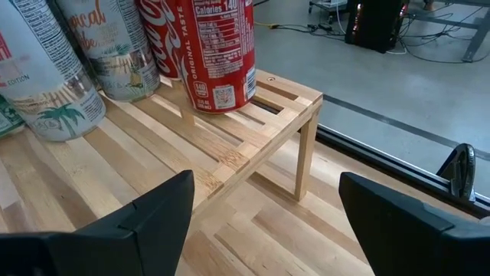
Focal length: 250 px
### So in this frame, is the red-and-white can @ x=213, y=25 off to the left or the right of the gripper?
Left.

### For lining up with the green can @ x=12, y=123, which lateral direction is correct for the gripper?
Left.

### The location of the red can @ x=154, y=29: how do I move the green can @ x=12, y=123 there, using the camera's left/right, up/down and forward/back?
Right by 11.2 cm, up by 8.9 cm and forward by 2.1 cm.

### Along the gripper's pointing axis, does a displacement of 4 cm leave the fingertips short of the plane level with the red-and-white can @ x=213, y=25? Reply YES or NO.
YES.

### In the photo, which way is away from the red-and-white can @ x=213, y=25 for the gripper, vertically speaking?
Down.

